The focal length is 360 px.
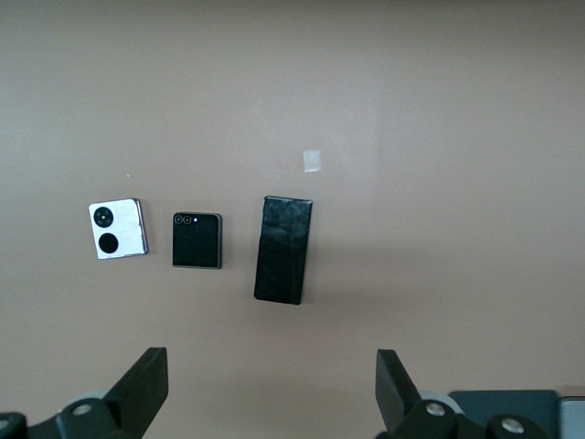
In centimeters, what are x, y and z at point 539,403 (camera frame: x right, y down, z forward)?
(36.9, 27.2, 53.0)

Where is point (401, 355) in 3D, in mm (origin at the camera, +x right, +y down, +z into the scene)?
(163, 202, 540)

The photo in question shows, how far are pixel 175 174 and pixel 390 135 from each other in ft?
1.054

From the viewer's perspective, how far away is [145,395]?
5.11 inches

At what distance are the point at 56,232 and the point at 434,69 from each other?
0.619 meters

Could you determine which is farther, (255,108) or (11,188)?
(11,188)

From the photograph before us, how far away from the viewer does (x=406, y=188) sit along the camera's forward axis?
1.682 ft

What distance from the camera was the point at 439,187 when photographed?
1.671 ft

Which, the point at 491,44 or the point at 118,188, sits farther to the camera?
the point at 118,188

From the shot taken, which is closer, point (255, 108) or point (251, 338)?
point (255, 108)

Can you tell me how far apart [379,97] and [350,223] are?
184mm

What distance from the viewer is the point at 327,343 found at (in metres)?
0.546

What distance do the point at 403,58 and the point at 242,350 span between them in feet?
1.620

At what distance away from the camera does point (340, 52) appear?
49.7 cm

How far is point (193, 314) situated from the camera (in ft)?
1.820

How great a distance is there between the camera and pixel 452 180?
0.507 metres

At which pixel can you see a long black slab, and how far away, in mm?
(284,250), 525 mm

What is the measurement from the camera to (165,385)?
15.2 cm
